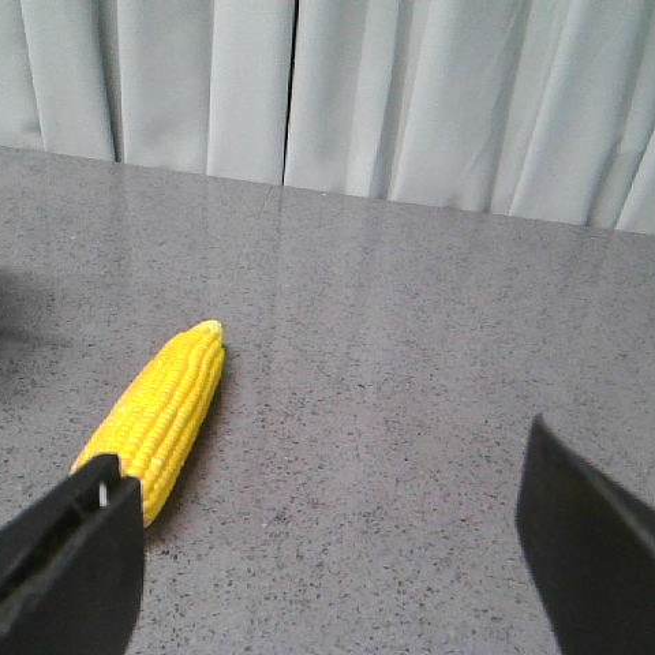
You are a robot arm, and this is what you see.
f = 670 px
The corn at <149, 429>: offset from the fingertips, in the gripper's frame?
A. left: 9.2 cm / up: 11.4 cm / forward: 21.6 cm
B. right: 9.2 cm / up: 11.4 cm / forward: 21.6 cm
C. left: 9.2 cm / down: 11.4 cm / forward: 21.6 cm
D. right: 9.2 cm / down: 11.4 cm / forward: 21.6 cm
C.
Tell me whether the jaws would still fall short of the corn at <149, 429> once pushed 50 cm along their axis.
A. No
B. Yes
A.
